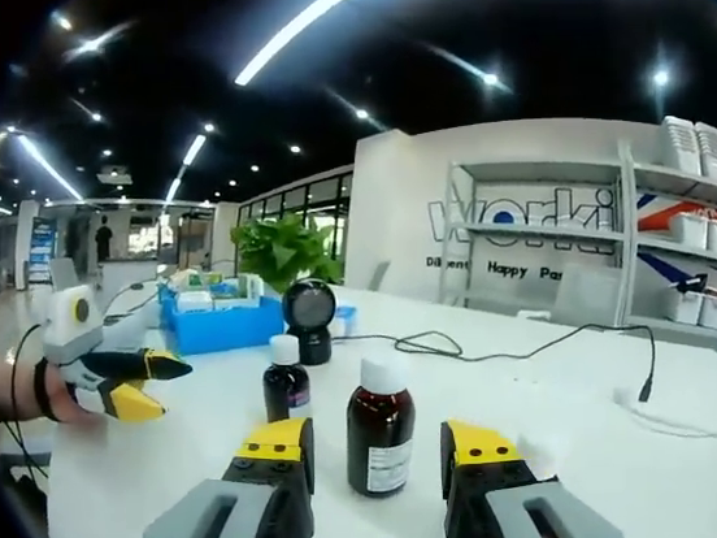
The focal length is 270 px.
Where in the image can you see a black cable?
[476,356]

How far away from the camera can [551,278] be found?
6.692ft

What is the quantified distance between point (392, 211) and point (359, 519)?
3223 mm

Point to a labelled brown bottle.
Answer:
(379, 425)

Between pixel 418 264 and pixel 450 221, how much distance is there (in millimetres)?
923

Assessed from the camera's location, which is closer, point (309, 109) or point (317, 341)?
point (317, 341)

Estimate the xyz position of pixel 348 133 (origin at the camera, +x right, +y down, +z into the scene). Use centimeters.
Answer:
(-18.0, -199.7, 370.1)

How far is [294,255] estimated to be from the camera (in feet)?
2.582

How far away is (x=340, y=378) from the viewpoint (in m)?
0.380

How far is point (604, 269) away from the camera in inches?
46.32

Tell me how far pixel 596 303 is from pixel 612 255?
0.920m

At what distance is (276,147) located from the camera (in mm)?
4294

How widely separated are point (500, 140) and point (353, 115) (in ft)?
6.086

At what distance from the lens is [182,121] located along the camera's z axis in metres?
2.999

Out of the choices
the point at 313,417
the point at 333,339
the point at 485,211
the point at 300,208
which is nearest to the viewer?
the point at 313,417

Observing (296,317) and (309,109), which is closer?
(296,317)

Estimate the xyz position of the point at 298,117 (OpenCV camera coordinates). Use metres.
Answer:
(-0.872, -2.095, 3.339)

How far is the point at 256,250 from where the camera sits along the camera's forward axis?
2.472 ft

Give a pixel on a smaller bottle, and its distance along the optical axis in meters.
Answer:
[286, 380], 0.234 meters

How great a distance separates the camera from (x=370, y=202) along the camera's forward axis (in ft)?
11.116
